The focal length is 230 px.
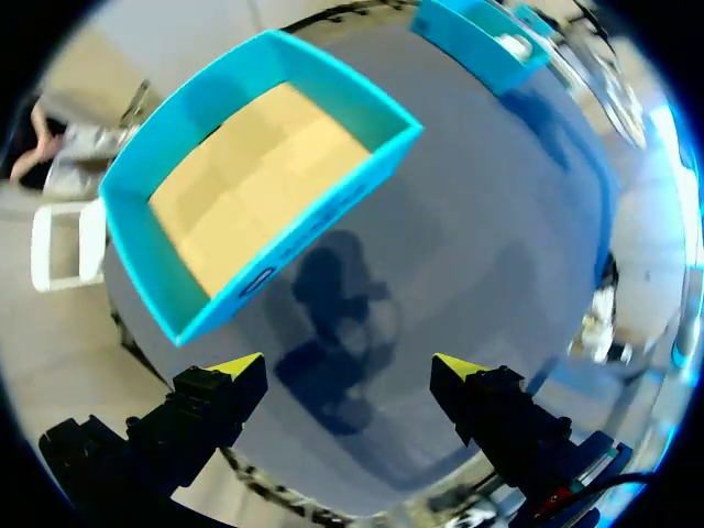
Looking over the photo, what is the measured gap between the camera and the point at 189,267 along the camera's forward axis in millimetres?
326

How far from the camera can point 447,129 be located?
1.193 ft

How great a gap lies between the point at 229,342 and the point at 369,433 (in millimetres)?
308

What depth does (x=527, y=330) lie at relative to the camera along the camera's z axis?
389 mm

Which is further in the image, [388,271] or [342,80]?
[388,271]

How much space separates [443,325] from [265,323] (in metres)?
0.296

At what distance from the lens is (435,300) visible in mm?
367

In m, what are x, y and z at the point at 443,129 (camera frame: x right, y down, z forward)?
(0.181, -0.270, 0.363)

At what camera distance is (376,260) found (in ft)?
1.173

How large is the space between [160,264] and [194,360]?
191 mm

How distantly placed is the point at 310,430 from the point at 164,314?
1.067 ft

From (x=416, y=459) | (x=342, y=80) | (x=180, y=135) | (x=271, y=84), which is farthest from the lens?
(x=416, y=459)

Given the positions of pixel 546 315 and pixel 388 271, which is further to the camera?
pixel 546 315

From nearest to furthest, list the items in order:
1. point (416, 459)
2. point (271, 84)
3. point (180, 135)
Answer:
point (180, 135) < point (271, 84) < point (416, 459)

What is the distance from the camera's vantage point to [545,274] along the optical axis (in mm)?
390

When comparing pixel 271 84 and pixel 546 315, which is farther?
pixel 546 315

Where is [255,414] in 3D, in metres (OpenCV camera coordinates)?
(-0.175, 0.269, 0.346)

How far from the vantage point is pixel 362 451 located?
36.5 centimetres

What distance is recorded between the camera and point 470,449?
0.387 metres

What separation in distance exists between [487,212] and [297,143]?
14.23 inches

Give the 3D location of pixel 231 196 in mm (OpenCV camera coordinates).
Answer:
(-192, -119, 330)

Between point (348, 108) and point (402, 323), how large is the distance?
1.128 ft

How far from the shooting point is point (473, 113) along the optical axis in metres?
0.369
